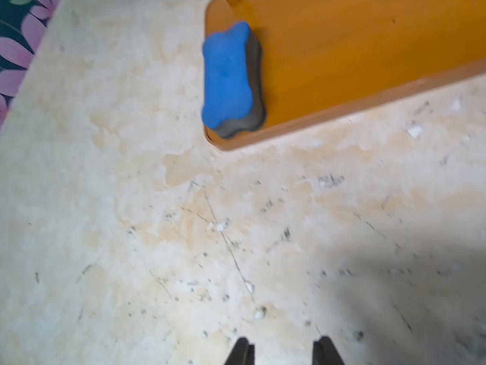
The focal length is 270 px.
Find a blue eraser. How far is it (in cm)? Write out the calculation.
Location: (234, 109)
Edges: (228, 29), (234, 134)
Span in the image = sqrt((234 - 228)^2 + (134 - 29)^2) = 105 px
Actual span: about 6.7 cm
Depth = focal length * actual span / span in the image = 270 * 6.7 / 105 = 17.2 cm
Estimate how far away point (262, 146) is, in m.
0.18
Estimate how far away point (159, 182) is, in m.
0.21
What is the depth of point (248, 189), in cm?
17.9
